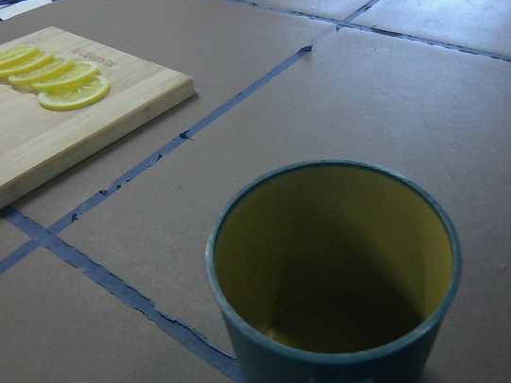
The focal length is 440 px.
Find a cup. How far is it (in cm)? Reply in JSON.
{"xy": [297, 240], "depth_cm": 19.3}
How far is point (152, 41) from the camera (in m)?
0.505
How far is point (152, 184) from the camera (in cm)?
31.5
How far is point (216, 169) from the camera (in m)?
0.325
